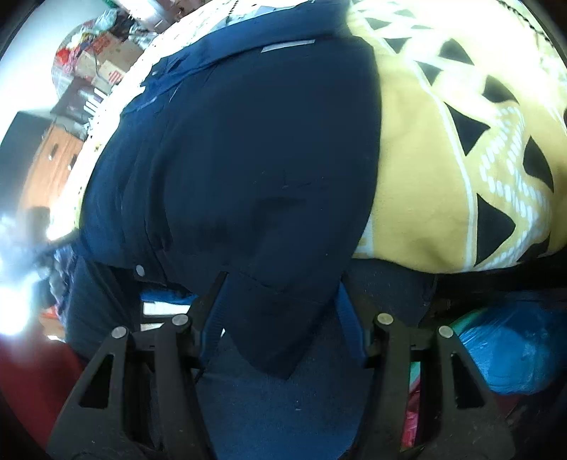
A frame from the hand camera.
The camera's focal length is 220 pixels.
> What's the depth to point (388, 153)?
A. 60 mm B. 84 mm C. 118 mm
C
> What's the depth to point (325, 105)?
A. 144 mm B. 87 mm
A
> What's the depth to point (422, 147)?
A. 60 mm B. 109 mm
B
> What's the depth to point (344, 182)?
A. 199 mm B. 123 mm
B
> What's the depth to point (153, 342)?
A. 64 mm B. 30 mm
A
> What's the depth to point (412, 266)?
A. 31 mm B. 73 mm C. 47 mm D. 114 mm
D
